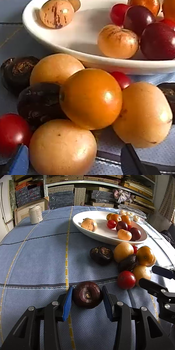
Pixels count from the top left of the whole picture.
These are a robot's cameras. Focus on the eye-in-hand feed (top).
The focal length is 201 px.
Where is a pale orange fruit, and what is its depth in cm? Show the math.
Pixel: (63, 149)
Edge pixels: (30, 142), (95, 158)
Apparent size = sqrt((95 - 30)^2 + (158 - 142)^2) = 67 px
True size ≈ 4.3 cm
Distance from the camera = focal length * true size / apparent size = 201 * 4.3 / 67 = 12.9 cm
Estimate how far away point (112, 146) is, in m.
0.146
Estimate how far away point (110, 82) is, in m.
0.115
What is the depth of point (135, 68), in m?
0.152
